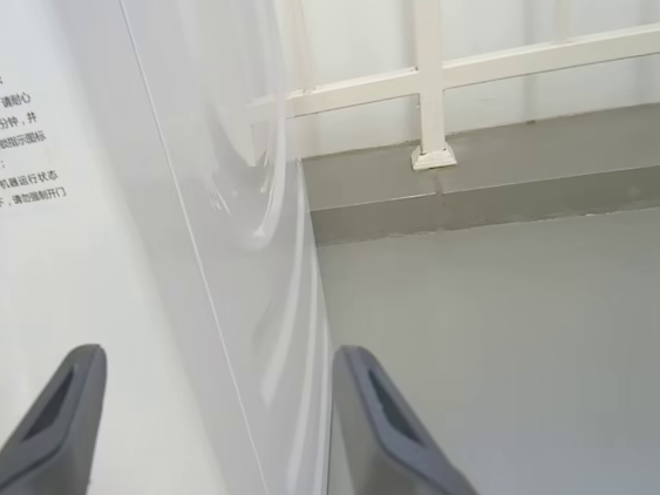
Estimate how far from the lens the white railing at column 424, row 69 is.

Close to 39.6 in.

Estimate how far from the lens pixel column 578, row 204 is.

Close to 40.6 in.

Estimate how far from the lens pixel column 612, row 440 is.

Close to 25.7 in.

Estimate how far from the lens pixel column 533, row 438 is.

Close to 26.2 in.

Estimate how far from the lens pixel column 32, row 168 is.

Close to 7.2 in.

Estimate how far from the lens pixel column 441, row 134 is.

Close to 41.7 in.

